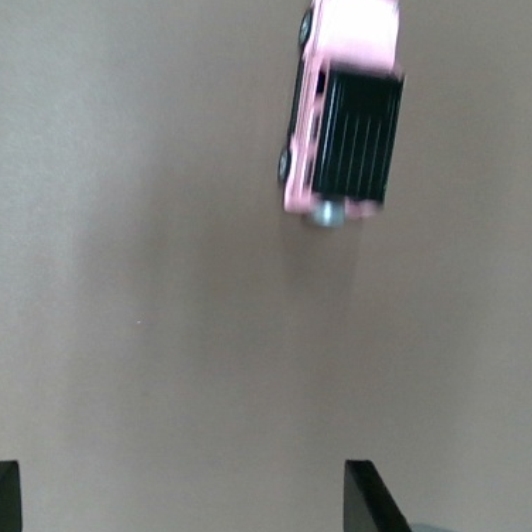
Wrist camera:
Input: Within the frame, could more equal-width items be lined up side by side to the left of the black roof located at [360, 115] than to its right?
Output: Yes.
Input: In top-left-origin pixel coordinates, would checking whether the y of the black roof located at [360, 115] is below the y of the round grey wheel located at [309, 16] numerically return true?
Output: No.
